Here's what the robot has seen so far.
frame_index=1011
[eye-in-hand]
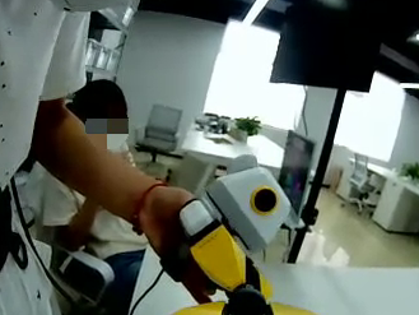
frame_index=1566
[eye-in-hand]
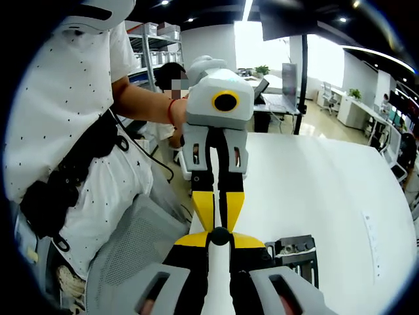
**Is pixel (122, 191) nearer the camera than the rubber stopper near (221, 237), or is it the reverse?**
The rubber stopper near (221, 237).

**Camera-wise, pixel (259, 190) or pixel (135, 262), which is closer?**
Pixel (135, 262).

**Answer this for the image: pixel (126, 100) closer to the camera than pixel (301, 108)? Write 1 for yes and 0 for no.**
1

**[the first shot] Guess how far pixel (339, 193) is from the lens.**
4.50 metres.

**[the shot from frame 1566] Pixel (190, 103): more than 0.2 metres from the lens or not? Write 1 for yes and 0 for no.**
0

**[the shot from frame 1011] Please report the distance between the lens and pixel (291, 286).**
0.61 metres.

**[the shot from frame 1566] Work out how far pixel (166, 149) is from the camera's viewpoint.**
0.97 metres.

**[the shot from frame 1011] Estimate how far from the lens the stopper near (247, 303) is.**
0.11 metres.

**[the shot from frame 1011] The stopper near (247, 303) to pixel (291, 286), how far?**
0.60 metres.

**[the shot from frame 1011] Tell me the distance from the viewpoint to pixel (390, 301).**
0.56 metres.

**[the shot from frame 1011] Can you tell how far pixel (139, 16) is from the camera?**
4.02 metres.

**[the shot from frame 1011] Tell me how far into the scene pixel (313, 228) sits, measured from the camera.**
2.98 metres.

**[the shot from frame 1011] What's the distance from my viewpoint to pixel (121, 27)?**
2.66 metres.

